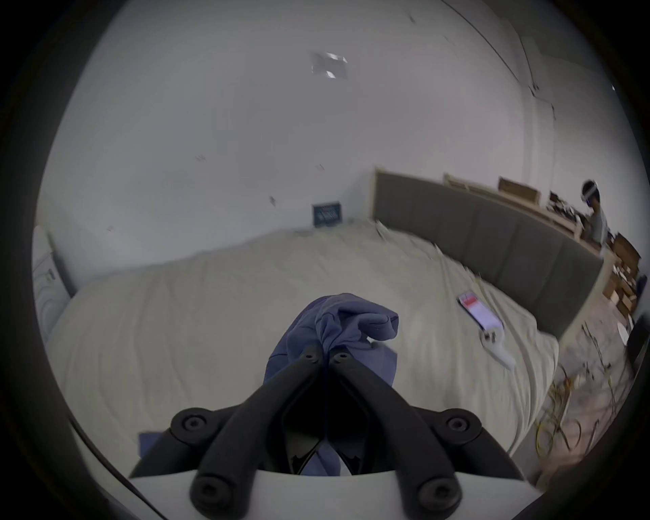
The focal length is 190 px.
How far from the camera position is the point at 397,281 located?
57.7 centimetres

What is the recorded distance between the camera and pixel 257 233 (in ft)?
3.256

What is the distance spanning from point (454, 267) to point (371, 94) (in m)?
1.058

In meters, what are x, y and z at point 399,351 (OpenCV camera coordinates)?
(0.162, 0.201, 0.374)

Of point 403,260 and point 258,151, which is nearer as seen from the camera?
point 403,260

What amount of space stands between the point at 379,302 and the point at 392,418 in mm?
481

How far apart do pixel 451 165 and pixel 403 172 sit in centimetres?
63.7

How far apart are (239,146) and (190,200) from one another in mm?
359

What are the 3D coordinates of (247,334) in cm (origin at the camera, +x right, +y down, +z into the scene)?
(-19.0, 17.9, 42.0)

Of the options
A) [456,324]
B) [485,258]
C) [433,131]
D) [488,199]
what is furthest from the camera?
[433,131]

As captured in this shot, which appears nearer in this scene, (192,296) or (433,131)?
(192,296)

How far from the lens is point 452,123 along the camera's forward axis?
112.0cm

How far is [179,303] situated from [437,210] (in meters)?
0.994

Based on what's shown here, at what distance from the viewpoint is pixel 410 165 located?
3.855ft

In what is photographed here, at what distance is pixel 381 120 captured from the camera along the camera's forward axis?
94.0 centimetres

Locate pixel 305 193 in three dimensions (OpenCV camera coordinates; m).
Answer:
(-0.112, -0.367, 1.002)

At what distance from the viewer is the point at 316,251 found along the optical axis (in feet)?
2.543

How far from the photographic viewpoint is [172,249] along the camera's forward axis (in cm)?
81.7

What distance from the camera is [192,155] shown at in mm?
671

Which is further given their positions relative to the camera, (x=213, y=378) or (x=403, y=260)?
(x=403, y=260)

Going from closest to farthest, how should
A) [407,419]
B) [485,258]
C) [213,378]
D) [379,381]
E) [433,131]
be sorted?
[407,419]
[379,381]
[213,378]
[485,258]
[433,131]

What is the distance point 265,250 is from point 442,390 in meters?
0.785

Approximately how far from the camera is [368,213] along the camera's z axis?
1.195 meters
